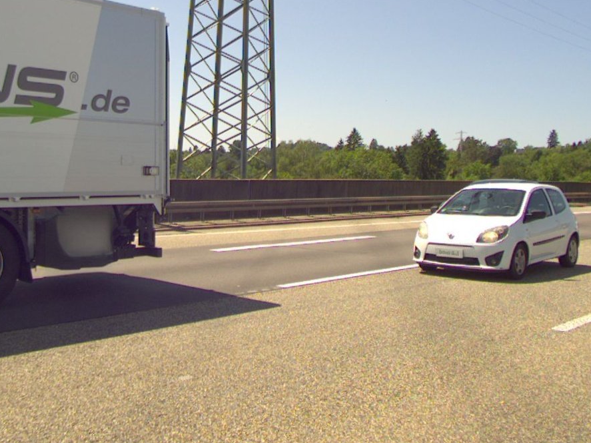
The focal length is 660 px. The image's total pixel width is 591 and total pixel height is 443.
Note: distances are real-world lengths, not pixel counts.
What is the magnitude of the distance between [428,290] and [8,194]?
573 cm

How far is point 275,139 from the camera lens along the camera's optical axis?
2305 inches

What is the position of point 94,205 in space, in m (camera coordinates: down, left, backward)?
(-0.19, 2.67, -8.58)

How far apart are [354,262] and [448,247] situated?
6.15 feet

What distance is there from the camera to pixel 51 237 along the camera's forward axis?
7.80 metres

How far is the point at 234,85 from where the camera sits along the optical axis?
59477 millimetres

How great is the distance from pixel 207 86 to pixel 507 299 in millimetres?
47714

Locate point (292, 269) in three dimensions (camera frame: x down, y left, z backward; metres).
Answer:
(0.76, 0.09, -11.25)

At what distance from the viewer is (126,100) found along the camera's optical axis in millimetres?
8200

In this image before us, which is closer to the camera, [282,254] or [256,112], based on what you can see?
[282,254]

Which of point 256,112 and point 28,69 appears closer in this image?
point 28,69

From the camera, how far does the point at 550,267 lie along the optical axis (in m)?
12.8

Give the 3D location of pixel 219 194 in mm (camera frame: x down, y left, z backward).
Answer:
(-869, 2578, -22298)

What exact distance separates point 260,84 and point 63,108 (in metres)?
49.0

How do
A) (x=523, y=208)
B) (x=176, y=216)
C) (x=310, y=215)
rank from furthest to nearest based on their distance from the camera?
(x=310, y=215)
(x=176, y=216)
(x=523, y=208)

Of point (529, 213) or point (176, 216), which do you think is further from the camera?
point (176, 216)

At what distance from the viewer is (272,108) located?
58304 millimetres

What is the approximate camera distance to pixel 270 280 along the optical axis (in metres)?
10.0

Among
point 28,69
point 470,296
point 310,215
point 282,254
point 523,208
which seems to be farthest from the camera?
point 310,215

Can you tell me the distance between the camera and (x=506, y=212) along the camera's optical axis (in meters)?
11.3

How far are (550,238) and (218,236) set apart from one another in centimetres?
788

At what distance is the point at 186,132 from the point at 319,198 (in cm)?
3272

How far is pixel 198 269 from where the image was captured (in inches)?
425
